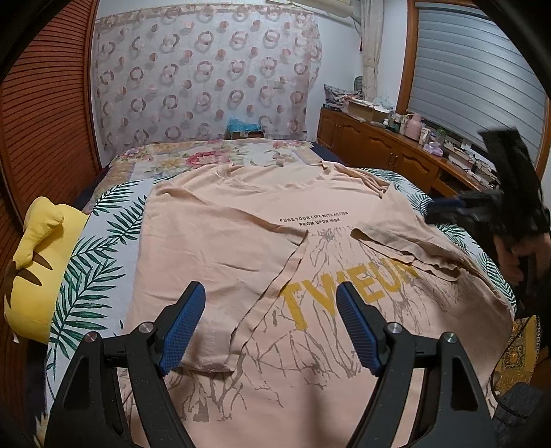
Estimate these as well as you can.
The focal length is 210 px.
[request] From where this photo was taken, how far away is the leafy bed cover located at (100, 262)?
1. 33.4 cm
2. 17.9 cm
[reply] 2. 17.9 cm
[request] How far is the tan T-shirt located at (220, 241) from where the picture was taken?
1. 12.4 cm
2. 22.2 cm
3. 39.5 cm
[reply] 2. 22.2 cm
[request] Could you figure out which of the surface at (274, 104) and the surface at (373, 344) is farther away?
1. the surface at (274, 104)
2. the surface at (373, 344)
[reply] 1. the surface at (274, 104)
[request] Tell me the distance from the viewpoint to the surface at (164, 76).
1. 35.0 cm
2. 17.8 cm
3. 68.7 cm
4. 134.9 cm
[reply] 4. 134.9 cm
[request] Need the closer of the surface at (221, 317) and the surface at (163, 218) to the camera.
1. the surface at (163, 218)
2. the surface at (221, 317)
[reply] 2. the surface at (221, 317)
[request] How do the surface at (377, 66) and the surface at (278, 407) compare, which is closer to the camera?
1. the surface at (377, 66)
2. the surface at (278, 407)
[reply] 2. the surface at (278, 407)
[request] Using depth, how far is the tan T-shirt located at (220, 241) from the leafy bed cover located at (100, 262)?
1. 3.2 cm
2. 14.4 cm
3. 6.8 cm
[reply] 2. 14.4 cm
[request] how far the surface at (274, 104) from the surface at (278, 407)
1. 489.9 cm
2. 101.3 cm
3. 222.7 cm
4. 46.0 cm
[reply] 3. 222.7 cm
